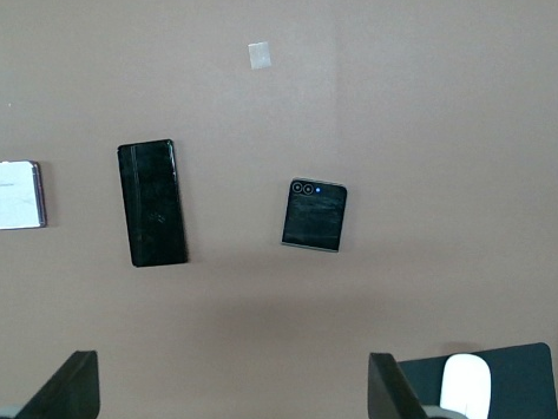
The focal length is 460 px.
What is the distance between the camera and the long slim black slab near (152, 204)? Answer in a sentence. The long slim black slab near (152, 204) lies at roughly 57.0 centimetres from the camera.
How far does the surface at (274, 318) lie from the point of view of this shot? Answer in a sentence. The camera sees the surface at (274, 318) at a depth of 59.1 centimetres.
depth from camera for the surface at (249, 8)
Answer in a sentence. The z-distance from the camera to the surface at (249, 8) is 53.8 centimetres.
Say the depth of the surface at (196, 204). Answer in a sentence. From where the picture was taken, the surface at (196, 204) is about 57.5 centimetres away.
